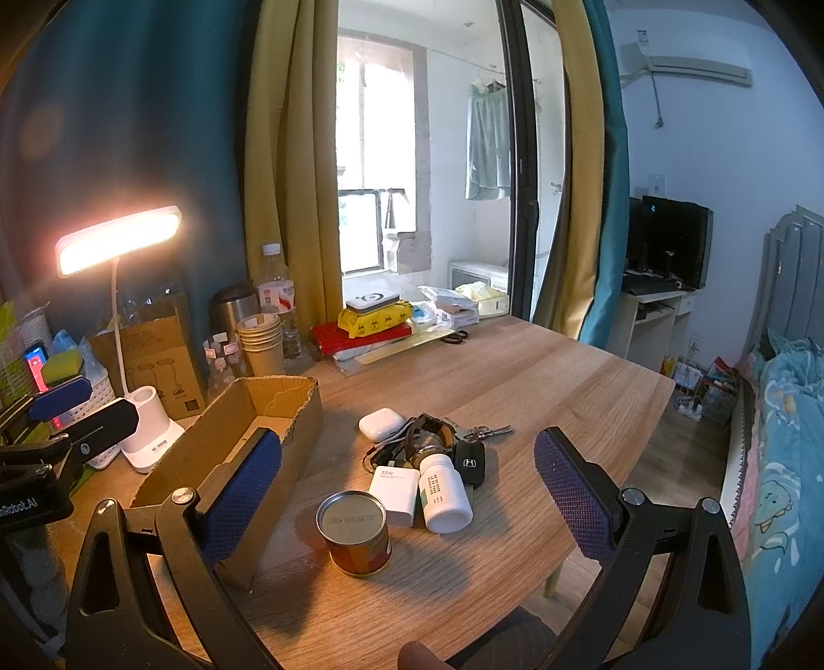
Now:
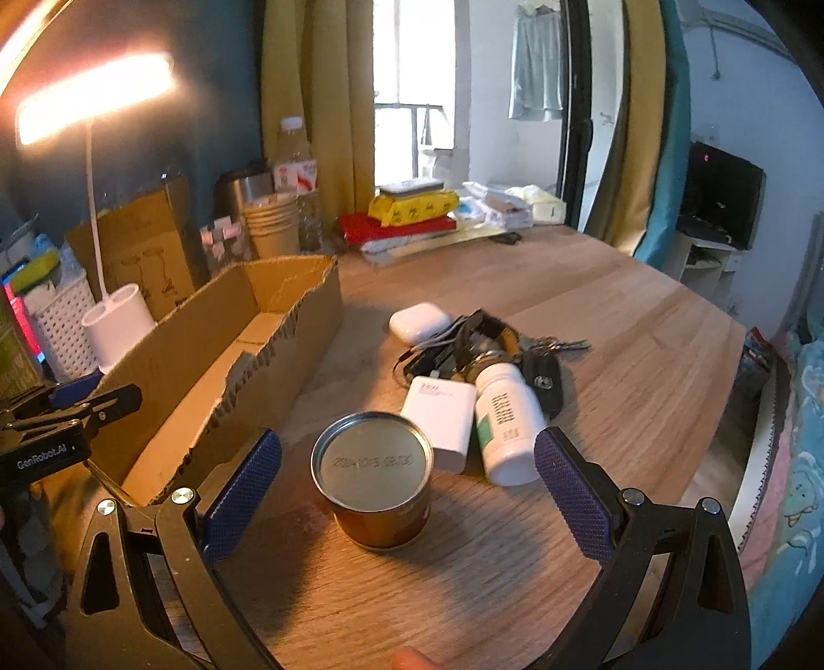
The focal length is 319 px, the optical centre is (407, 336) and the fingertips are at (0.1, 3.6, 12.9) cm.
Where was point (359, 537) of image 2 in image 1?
[346, 567]
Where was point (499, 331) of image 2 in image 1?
[439, 427]
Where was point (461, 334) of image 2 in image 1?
[409, 433]
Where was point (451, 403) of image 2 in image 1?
[402, 482]
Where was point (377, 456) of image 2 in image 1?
[354, 516]
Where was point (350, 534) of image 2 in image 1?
[341, 565]
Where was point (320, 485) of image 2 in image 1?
[322, 532]
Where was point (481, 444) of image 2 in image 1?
[422, 507]
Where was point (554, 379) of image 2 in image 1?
[478, 460]
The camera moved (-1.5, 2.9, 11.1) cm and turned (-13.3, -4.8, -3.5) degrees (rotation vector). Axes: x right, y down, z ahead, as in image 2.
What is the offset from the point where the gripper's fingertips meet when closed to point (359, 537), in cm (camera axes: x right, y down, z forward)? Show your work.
Match in image 1: (346, 567)
Lens distortion: too large to triangulate
Depth ≈ 13.9 cm
Right of the camera ≈ -2.5 cm
Down from the camera ≈ 10.3 cm
From the fingertips = (right, down, depth) - fingertips = (-2.5, 10.3, 13.9) - (0.1, 3.6, 12.9) = (-2.6, 6.7, 1.0) cm
If I closed now, would that point be between the fingertips? no
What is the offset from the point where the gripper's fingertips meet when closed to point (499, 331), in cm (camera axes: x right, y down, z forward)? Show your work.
Match in image 1: (439, 427)
Lens distortion: small
Corrected for the turn = (439, 427) rotated by (13.3, 4.8, 3.5) degrees = (461, 354)
Shift in x = 461 - 499 = -38 px
Pixels from centre = 461 - 407 = 54 px
Depth = (focal length × move right - pixels from centre × move ahead) / shift = (319 × (-1.5) - 54 × 11.1) / (-38) = (-478.5 - 599.4) / (-38) = -1077.9 / (-38) = 28.4 cm
Right of the camera ≈ 8.5 cm
Down from the camera ≈ -0.5 cm
From the fingertips = (right, down, depth) - fingertips = (8.5, -0.5, 28.4) - (0.1, 3.6, 12.9) = (8.4, -4.1, 15.5) cm
If I closed now, would that point be between the fingertips? no
